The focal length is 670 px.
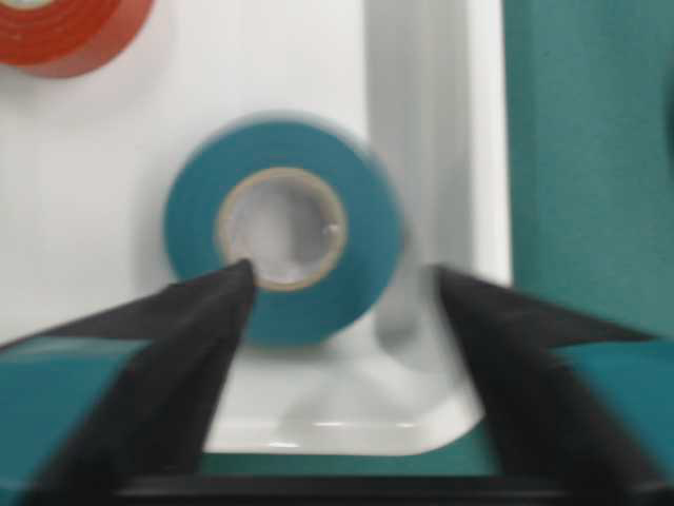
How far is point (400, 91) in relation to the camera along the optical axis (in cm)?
21.6

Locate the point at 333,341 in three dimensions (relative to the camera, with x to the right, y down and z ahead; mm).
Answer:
(2, 30, 218)

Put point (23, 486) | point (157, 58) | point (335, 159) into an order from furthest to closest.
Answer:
1. point (157, 58)
2. point (335, 159)
3. point (23, 486)

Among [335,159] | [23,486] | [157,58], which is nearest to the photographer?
[23,486]

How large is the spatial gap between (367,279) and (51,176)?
12.1 centimetres

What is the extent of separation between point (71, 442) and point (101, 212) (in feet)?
0.498

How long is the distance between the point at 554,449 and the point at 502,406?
26 millimetres

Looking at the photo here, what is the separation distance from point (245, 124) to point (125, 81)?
5.6 cm

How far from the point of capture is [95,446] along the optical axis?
0.310 ft

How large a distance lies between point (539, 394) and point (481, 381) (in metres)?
0.026

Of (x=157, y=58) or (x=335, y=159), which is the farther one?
(x=157, y=58)

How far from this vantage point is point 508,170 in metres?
0.211

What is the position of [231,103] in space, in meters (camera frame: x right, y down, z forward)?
(-0.032, -0.048, 0.224)

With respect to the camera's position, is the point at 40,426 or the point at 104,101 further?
the point at 104,101

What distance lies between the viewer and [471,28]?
174mm

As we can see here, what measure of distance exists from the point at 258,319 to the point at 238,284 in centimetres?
4.5

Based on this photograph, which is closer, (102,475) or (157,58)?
(102,475)

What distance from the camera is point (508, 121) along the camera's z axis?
8.31 inches

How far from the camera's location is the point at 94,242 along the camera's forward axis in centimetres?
23.2

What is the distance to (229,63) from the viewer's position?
22.4cm

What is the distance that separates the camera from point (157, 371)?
4.52 inches

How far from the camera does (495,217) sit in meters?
0.176

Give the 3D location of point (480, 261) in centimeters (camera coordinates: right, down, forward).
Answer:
(4.1, 0.3, 17.6)
